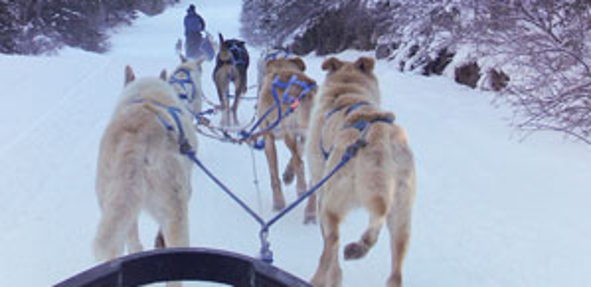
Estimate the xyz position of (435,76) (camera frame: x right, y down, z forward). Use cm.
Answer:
(340, -169, 1441)

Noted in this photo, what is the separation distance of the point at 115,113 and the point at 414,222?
283cm

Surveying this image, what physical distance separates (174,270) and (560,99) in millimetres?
7538

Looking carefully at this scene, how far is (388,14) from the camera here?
18690 millimetres

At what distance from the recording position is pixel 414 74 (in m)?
15.0

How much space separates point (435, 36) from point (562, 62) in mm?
6148

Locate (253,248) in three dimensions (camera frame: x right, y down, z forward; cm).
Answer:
(-35, 82, 458)

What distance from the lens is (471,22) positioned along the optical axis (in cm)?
1404

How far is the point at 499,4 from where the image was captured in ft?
39.2

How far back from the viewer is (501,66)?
11385 millimetres

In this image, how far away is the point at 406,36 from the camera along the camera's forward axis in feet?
54.2

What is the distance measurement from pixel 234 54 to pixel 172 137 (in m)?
6.35

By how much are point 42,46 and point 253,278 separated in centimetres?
2753

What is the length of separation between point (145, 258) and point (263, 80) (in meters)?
5.24

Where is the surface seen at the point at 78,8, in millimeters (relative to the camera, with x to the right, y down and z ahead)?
(-12787, -7877, 31852)

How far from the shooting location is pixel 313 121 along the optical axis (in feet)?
14.3

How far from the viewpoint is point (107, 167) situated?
2946mm

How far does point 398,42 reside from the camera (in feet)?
58.1
